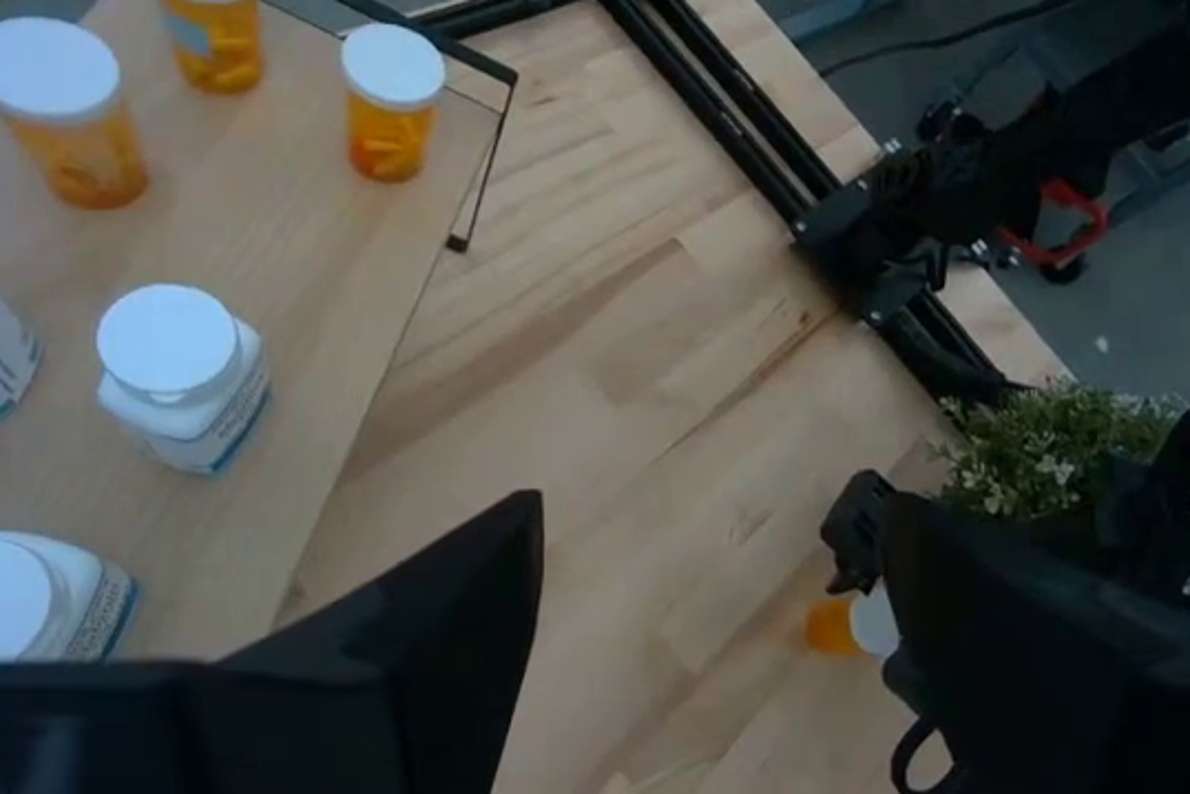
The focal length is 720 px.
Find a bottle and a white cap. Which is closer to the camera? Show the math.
Bottle: at (186, 392), depth ~ 23.2 cm
White cap: at (392, 63), depth ~ 32.4 cm
Depths: 23.2 < 32.4
Closer: bottle
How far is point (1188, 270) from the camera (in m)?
2.51
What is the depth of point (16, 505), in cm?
26.9
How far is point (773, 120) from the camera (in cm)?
71.6
